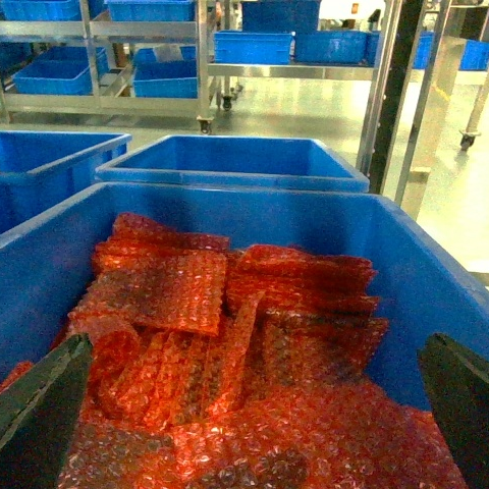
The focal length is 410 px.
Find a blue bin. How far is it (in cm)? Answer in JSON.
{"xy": [180, 160], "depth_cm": 90.9}
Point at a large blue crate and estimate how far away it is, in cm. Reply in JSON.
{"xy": [36, 175], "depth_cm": 54.6}
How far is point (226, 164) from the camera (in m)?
0.918
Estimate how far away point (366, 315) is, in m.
0.396
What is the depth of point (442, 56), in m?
0.633
